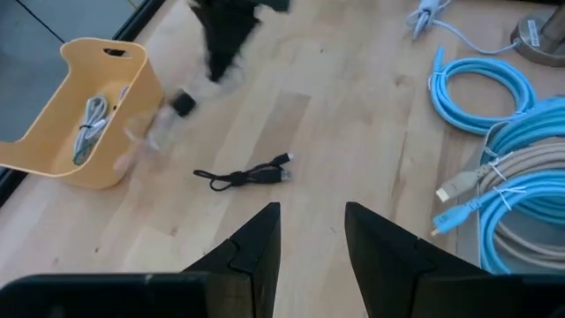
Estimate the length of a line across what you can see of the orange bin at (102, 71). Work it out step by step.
Actual span: about 21.3 cm
Edges: (52, 177), (124, 42)
Span in the image = sqrt((124 - 52)^2 + (177 - 42)^2) = 153 px
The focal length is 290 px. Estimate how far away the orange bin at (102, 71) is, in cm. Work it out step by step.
Depth = focal length * actual span / span in the image = 290 * 21.3 / 153 = 40.4 cm
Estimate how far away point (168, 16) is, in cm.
53.5
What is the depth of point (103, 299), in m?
0.036
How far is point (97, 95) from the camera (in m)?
0.442
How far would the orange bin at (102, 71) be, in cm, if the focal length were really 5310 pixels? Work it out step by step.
Depth = focal length * actual span / span in the image = 5310 * 21.3 / 153 = 739.2 cm
